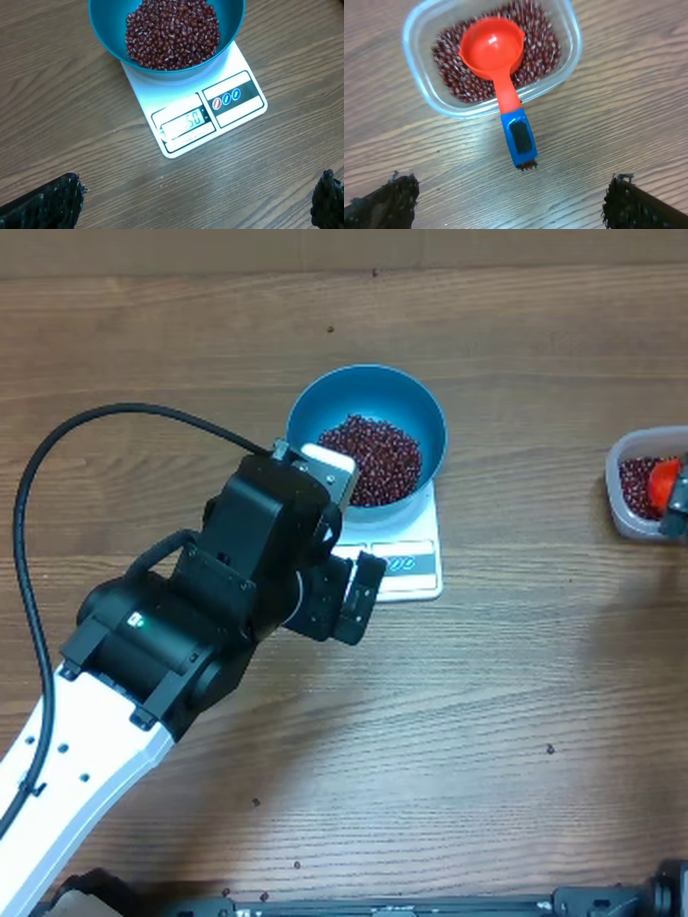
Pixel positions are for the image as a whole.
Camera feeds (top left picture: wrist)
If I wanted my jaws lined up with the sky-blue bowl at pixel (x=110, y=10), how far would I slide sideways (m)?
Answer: 0.109 metres to the left
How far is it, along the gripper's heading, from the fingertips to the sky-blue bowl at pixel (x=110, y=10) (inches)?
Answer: 9.4 inches
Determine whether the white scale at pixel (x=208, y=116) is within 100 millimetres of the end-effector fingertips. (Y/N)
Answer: N
